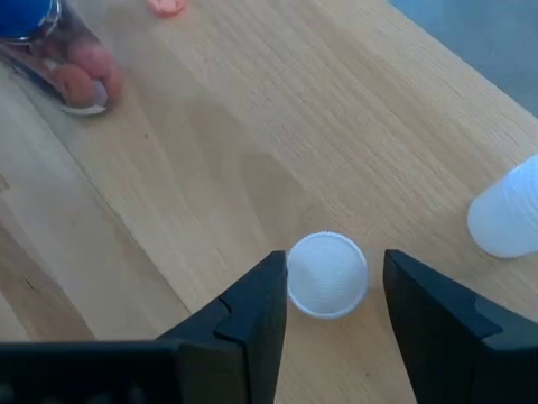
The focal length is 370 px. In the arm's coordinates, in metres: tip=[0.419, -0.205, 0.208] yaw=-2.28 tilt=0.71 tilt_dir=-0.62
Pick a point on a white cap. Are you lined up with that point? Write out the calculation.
White cap: pixel (327, 273)
Going straight down, the gripper lands at: (341, 267)
Gap right in the image ≈ -0.004 m
Gap up in the image ≈ -0.002 m
Image right, in the arm's axes = (cos(yaw), sin(yaw)) = (cos(-2.28), sin(-2.28)) = (-0.651, -0.759)
Image up, in the arm's axes = (-sin(yaw), cos(yaw)) = (0.759, -0.651)
Move = gap right * image right + gap up * image up = -0.004 * (-0.651, -0.759) + (-0.002) * (0.759, -0.651) = (0.001, 0.004) m
Target = tip + move = (0.419, -0.205) + (0.001, 0.004) = (0.420, -0.201) m
Length of the move = sqrt(0.001^2 + 0.004^2) = 0.004 m
Lined up (within 0.02 m)? 0.004 < 0.02, so yes
